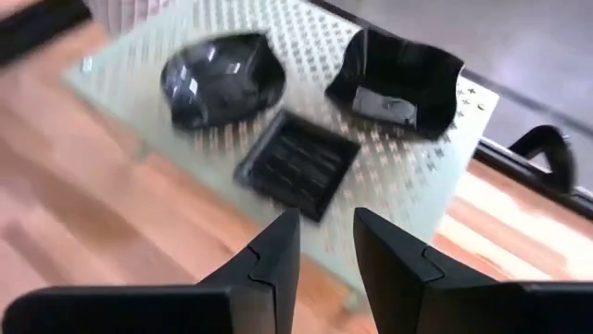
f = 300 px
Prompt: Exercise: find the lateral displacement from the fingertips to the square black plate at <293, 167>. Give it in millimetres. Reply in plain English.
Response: I need to move sideways to line up with the square black plate at <293, 167>, and the move is 16 millimetres to the left.

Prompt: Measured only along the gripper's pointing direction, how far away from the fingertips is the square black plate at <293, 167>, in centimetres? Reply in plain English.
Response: Ignoring sideways offset, the square black plate at <293, 167> is ahead of the fingertips along the gripper's axis by 9.9 centimetres.

